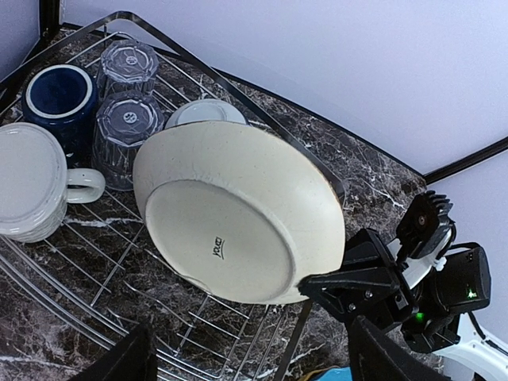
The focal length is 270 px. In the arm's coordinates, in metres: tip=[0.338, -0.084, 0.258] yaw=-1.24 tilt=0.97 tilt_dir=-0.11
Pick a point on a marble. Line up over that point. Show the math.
Marble: at (109, 283)
Going straight down, the gripper lands at: (144, 312)
Error right in the image ≈ -0.044 m
Error up in the image ≈ 0.030 m
Image right, in the arm's axes = (cos(yaw), sin(yaw)) = (cos(-1.24), sin(-1.24)) = (0.325, -0.946)
Image up, in the arm's axes = (-sin(yaw), cos(yaw)) = (0.946, 0.325)
Move = error right × image right + error up × image up = -0.044 × (0.325, -0.946) + 0.030 × (0.946, 0.325) = (0.014, 0.051) m
Target = tip + move = (0.338, -0.084) + (0.014, 0.051) = (0.352, -0.033) m
Length of the move = √(0.014² + 0.051²) = 0.053 m
Lined up before moving (within 0.02 m)? 0.053 ≥ 0.02, so no
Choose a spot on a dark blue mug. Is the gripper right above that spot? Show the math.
Dark blue mug: at (59, 99)
Going straight down, the gripper lands at: (144, 312)
Error right in the image ≈ -0.133 m
Error up in the image ≈ 0.179 m
Image right, in the arm's axes = (cos(yaw), sin(yaw)) = (cos(-1.24), sin(-1.24)) = (0.325, -0.946)
Image up, in the arm's axes = (-sin(yaw), cos(yaw)) = (0.946, 0.325)
Move = error right × image right + error up × image up = -0.133 × (0.325, -0.946) + 0.179 × (0.946, 0.325) = (0.126, 0.184) m
Target = tip + move = (0.338, -0.084) + (0.126, 0.184) = (0.464, 0.100) m
Length of the move = √(0.126² + 0.184²) = 0.223 m
Lined up (within 0.02 m)? 0.223 ≥ 0.02, so no
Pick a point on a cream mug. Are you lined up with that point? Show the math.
Cream mug: at (36, 178)
Going straight down, the gripper lands at: (144, 312)
Error right in the image ≈ -0.126 m
Error up in the image ≈ 0.097 m
Image right, in the arm's axes = (cos(yaw), sin(yaw)) = (cos(-1.24), sin(-1.24)) = (0.325, -0.946)
Image up, in the arm's axes = (-sin(yaw), cos(yaw)) = (0.946, 0.325)
Move = error right × image right + error up × image up = -0.126 × (0.325, -0.946) + 0.097 × (0.946, 0.325) = (0.051, 0.151) m
Target = tip + move = (0.338, -0.084) + (0.051, 0.151) = (0.389, 0.067) m
Length of the move = √(0.051² + 0.151²) = 0.159 m
Lined up (within 0.02 m)? 0.159 ≥ 0.02, so no
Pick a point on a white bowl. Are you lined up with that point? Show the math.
White bowl: at (242, 214)
Going straight down, the gripper lands at: (144, 312)
Error right in the image ≈ 0.024 m
Error up in the image ≈ 0.069 m
Image right, in the arm's axes = (cos(yaw), sin(yaw)) = (cos(-1.24), sin(-1.24)) = (0.325, -0.946)
Image up, in the arm's axes = (-sin(yaw), cos(yaw)) = (0.946, 0.325)
Move = error right × image right + error up × image up = 0.024 × (0.325, -0.946) + 0.069 × (0.946, 0.325) = (0.073, 0.000) m
Target = tip + move = (0.338, -0.084) + (0.073, 0.000) = (0.411, -0.084) m
Length of the move = √(0.073² + 0.000²) = 0.073 m
Lined up (within 0.02 m)? 0.073 ≥ 0.02, so no
